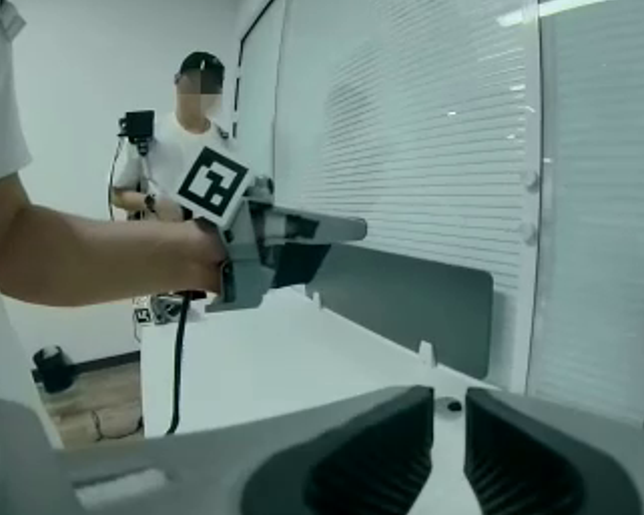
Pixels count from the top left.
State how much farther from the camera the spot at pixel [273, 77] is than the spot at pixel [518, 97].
98.5 cm

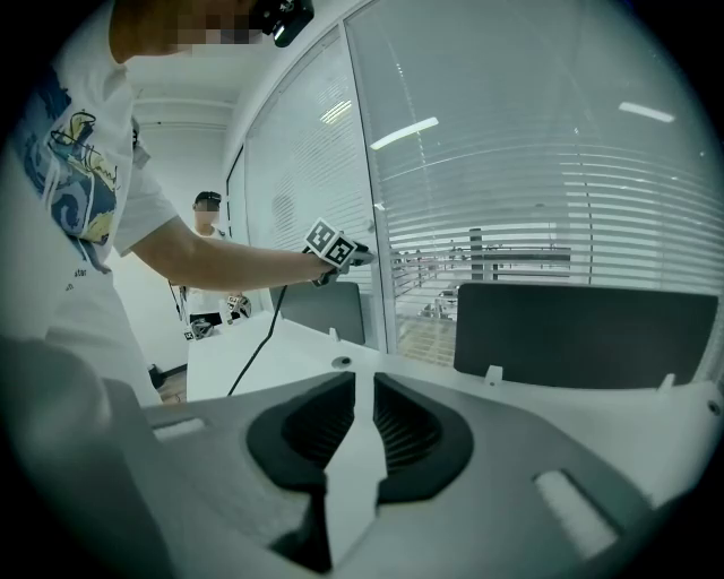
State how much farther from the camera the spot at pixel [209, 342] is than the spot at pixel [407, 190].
31.6 cm

